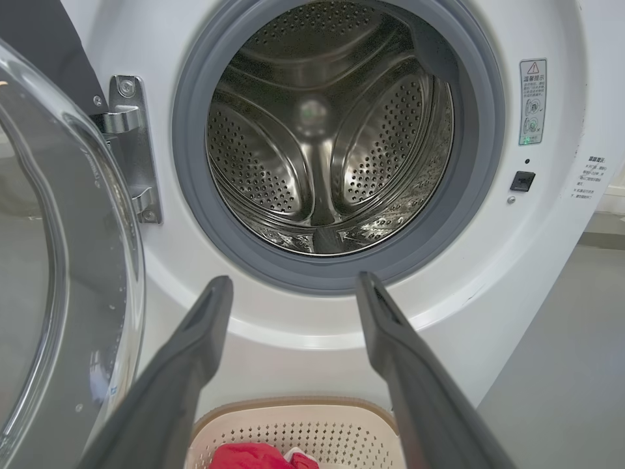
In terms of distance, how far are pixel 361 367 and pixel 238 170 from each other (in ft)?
1.274

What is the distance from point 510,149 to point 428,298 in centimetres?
19.2

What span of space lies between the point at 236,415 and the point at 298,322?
14.7 cm

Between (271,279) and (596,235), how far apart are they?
145.0 cm

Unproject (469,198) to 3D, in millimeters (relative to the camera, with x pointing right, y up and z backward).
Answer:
(163, 37, -339)

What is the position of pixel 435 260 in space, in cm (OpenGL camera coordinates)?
(14.1, -3.0, -37.9)

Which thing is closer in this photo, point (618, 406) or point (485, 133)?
point (485, 133)

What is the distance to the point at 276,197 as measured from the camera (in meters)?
0.636

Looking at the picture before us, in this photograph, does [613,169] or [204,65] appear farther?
[613,169]

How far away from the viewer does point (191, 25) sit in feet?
0.763

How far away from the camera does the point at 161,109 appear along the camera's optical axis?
260mm

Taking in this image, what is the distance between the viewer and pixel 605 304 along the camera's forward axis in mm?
904

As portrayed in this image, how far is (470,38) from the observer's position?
0.258m

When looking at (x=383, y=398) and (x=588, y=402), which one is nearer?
(x=383, y=398)

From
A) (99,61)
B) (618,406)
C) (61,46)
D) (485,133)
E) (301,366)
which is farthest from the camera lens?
(618,406)

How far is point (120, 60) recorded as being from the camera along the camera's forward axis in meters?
0.236

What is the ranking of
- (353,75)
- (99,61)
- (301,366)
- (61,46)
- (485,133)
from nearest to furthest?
1. (61,46)
2. (99,61)
3. (485,133)
4. (301,366)
5. (353,75)

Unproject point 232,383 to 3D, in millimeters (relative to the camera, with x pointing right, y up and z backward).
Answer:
(-106, -196, -422)

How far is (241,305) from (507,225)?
31.5 cm

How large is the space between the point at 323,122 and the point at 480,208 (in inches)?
12.78

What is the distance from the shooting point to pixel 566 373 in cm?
68.8

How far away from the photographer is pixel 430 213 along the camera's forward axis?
0.375 m

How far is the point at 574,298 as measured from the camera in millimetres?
918
